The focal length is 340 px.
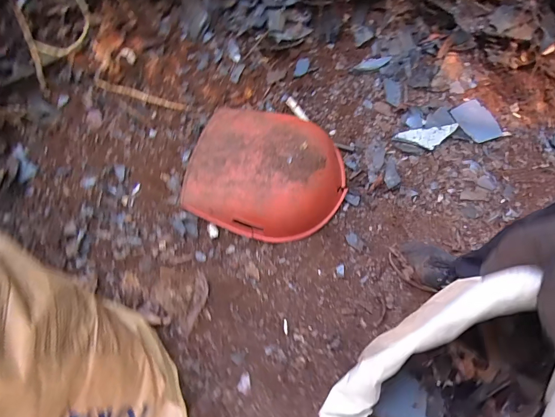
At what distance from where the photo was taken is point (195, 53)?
109.8cm

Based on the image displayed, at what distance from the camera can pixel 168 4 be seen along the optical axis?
1.043 m

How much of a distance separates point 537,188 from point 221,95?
2.943 ft

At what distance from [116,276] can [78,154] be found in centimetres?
37.3

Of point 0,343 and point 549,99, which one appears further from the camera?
point 549,99

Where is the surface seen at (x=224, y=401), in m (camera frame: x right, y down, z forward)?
(-0.112, 0.405, 0.720)

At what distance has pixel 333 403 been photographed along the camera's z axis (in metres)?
0.433

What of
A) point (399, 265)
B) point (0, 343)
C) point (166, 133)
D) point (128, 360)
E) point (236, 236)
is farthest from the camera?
point (166, 133)

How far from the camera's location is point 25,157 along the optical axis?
2.985 ft

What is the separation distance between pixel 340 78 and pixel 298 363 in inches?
32.80

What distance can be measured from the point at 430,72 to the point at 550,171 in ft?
1.416

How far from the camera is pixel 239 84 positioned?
3.458 ft

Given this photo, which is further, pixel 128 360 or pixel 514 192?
pixel 514 192

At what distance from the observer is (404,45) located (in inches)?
42.22

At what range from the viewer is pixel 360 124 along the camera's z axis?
3.422 ft

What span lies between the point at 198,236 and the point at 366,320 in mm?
477

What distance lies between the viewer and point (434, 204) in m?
0.940

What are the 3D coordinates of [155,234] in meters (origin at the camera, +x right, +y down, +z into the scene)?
(-0.316, 0.067, 0.888)

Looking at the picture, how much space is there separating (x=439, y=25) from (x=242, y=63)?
2.029 feet

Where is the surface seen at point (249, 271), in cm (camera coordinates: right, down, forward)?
(-7.2, 15.9, 87.0)

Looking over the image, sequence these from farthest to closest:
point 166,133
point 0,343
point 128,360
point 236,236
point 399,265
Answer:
1. point 166,133
2. point 236,236
3. point 399,265
4. point 128,360
5. point 0,343

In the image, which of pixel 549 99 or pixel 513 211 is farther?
pixel 549 99

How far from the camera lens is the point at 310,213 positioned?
895 millimetres
